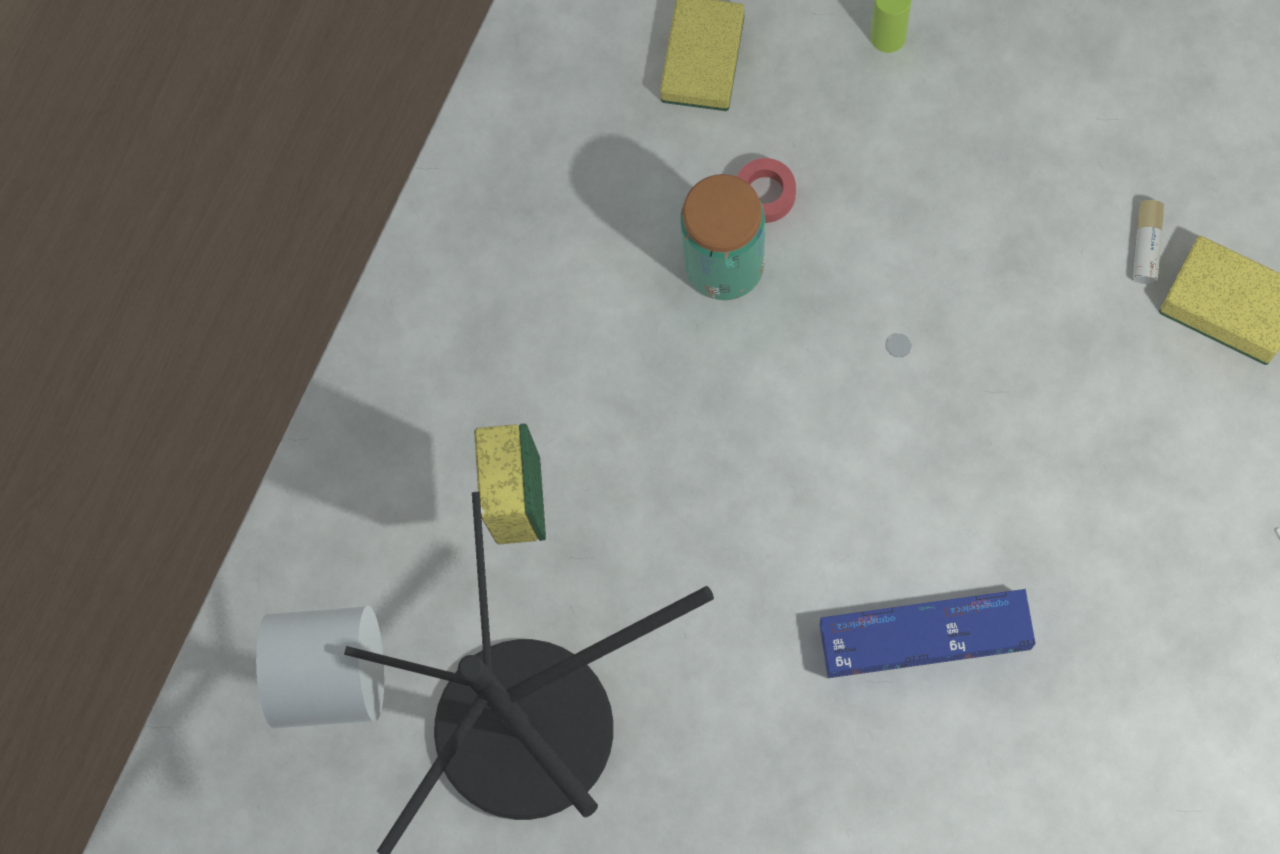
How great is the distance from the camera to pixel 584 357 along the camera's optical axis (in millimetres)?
1912

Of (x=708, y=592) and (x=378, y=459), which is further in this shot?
(x=378, y=459)

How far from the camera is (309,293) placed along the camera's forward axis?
268.5 cm

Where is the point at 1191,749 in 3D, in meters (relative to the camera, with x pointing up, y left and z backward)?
(-0.264, -0.451, -1.800)

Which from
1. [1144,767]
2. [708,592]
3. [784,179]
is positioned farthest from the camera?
[784,179]

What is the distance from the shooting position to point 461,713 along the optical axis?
5.989 feet

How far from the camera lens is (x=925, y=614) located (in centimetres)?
180.5

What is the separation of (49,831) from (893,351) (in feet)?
4.015

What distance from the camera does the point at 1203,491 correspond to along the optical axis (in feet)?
6.080

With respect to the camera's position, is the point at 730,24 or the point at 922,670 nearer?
the point at 922,670

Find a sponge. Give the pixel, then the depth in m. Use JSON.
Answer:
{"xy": [702, 54], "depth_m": 1.950}

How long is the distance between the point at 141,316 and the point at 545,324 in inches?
36.67

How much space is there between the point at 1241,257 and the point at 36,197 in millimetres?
1538

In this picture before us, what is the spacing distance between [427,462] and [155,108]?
1052 millimetres

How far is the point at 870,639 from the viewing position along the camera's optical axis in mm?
1802

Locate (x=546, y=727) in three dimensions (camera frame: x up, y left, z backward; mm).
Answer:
(-248, 77, -1819)

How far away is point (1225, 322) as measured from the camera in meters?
1.849

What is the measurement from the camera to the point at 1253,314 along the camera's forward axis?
6.067ft
